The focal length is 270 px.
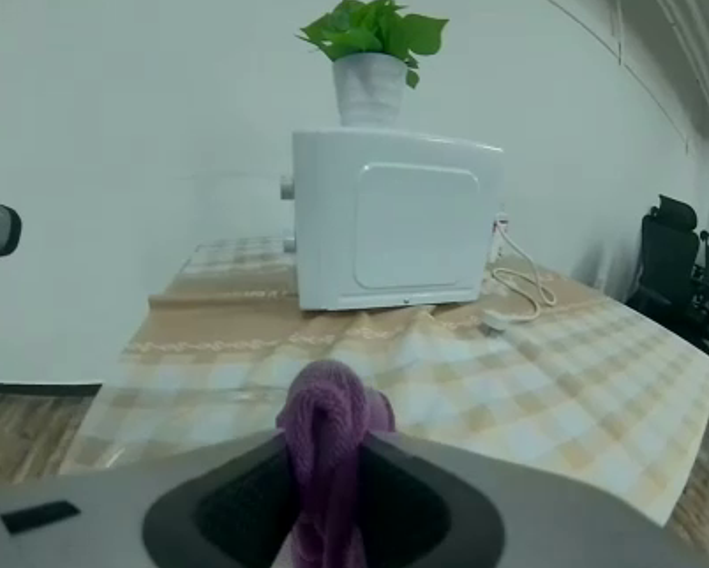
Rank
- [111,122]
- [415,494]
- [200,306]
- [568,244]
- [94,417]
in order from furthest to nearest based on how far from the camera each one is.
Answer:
[568,244] → [111,122] → [200,306] → [94,417] → [415,494]

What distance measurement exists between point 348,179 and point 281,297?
22.8 centimetres

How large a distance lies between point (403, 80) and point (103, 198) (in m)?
1.110

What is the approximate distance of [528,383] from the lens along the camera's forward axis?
0.897 feet

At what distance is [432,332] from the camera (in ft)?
1.126

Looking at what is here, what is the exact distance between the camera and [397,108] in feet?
1.105

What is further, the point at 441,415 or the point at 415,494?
the point at 441,415

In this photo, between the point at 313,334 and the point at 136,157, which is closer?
the point at 313,334

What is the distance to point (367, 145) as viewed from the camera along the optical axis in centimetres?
30.7

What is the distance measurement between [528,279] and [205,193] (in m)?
1.069

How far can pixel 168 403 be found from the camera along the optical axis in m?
0.213

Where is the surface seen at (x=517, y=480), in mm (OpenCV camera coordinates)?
(45, 51, 56)

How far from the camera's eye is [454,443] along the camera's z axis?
202 mm

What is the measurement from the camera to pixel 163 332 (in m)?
0.324

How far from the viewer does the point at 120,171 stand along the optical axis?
742mm

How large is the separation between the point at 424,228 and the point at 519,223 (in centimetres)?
136.0

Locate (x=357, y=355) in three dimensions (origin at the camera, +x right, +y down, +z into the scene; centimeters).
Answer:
(0.4, 8.6, 31.2)

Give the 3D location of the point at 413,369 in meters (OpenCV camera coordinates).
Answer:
(0.065, 0.091, 0.277)

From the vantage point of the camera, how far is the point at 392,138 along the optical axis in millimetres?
311

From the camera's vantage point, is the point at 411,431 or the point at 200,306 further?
the point at 200,306

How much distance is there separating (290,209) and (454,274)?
2.539 ft

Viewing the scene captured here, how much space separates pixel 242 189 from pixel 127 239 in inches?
20.09

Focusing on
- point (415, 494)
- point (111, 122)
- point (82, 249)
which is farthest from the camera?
point (82, 249)
